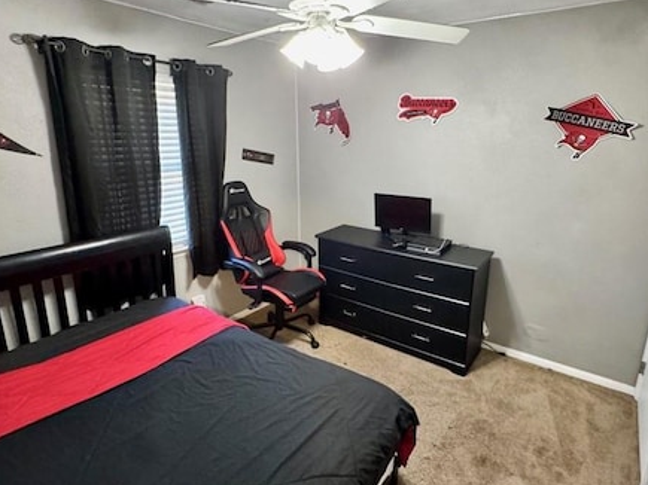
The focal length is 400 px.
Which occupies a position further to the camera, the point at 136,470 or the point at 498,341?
the point at 498,341

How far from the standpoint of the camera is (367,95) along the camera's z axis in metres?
3.21

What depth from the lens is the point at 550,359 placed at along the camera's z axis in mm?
2793

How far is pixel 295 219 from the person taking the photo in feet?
13.0

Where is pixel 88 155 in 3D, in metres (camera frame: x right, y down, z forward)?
(-1.37, -0.52, 2.42)

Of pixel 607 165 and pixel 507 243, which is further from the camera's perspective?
pixel 507 243

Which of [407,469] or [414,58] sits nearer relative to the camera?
[407,469]

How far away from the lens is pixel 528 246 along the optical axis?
272 centimetres

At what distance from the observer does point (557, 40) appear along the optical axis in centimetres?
233

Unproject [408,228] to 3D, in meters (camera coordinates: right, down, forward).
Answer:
(0.68, -0.12, 3.07)

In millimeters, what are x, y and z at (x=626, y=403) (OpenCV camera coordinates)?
(1936, 1028, 2430)

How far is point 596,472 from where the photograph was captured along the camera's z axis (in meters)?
1.97

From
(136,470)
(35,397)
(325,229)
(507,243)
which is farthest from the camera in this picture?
(325,229)

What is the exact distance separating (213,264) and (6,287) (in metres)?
1.29

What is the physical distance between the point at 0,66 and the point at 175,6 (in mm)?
1011

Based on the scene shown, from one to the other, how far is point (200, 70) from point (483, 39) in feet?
6.55

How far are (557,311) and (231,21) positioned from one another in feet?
10.2

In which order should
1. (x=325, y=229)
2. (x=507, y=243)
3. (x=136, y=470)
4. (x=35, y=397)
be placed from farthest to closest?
(x=325, y=229)
(x=507, y=243)
(x=35, y=397)
(x=136, y=470)

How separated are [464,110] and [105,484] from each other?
284 centimetres

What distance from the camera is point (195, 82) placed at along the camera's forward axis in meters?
2.86

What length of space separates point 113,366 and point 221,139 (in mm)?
1786

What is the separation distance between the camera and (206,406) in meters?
1.75

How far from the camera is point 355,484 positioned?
1.42 m
